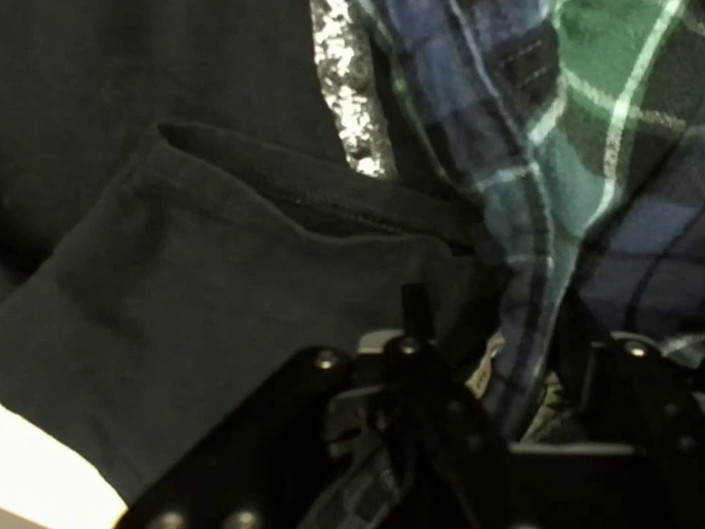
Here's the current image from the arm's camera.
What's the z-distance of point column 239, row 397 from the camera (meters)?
0.202m
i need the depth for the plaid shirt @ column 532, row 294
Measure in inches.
5.8in
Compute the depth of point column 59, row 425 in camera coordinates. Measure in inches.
7.9in
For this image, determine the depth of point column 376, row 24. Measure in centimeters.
14.1cm
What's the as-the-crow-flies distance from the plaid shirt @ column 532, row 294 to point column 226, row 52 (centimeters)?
11.3cm
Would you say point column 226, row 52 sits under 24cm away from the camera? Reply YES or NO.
YES
